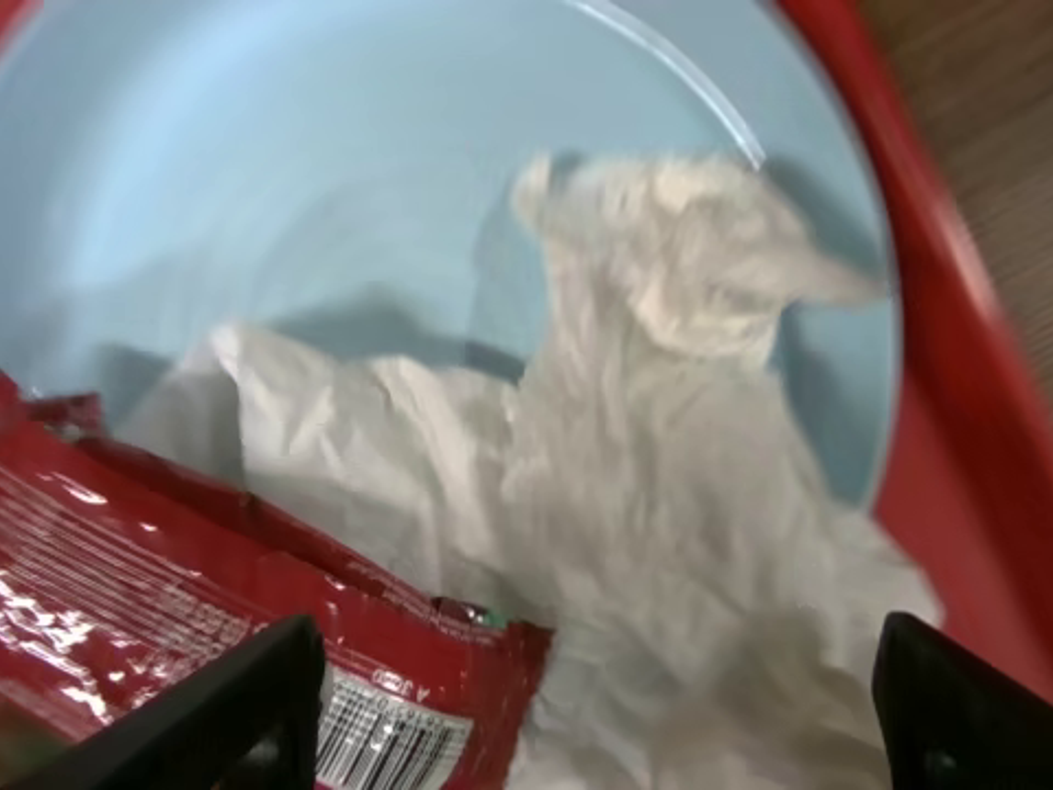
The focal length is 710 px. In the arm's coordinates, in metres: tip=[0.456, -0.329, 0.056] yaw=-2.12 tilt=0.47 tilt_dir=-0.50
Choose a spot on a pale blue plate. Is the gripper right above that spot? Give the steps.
Pale blue plate: pixel (343, 178)
Where the gripper would land: (604, 594)
Gap right in the picture ≈ -0.056 m
Gap up in the picture ≈ 0.080 m
Picture right, in the arm's axes = (cos(yaw), sin(yaw)) = (cos(-2.12), sin(-2.12)) = (-0.522, -0.853)
Picture up, in the arm's axes = (-sin(yaw), cos(yaw)) = (0.853, -0.522)
Move = gap right * picture right + gap up * picture up = -0.056 * (-0.522, -0.853) + 0.080 * (0.853, -0.522) = (0.097, 0.006) m
Goal = tip + move = (0.456, -0.329) + (0.097, 0.006) = (0.553, -0.323) m
Length of the move = sqrt(0.097^2 + 0.006^2) = 0.097 m
Lined up (within 0.02 m)? 0.097 >= 0.02, so no
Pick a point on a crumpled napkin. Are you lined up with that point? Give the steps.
Crumpled napkin: pixel (650, 483)
Where the gripper would land: (604, 594)
Gap right in the picture ≈ 0.008 m
Gap up in the picture ≈ 0.019 m
Picture right, in the arm's axes = (cos(yaw), sin(yaw)) = (cos(-2.12), sin(-2.12)) = (-0.522, -0.853)
Picture up, in the arm's axes = (-sin(yaw), cos(yaw)) = (0.853, -0.522)
Move = gap right * picture right + gap up * picture up = 0.008 * (-0.522, -0.853) + 0.019 * (0.853, -0.522) = (0.012, -0.017) m
Goal = tip + move = (0.456, -0.329) + (0.012, -0.017) = (0.468, -0.346) m
Length of the move = sqrt(0.012^2 + (-0.017)^2) = 0.021 m
Lined up (within 0.02 m)? 0.021 >= 0.02, so no
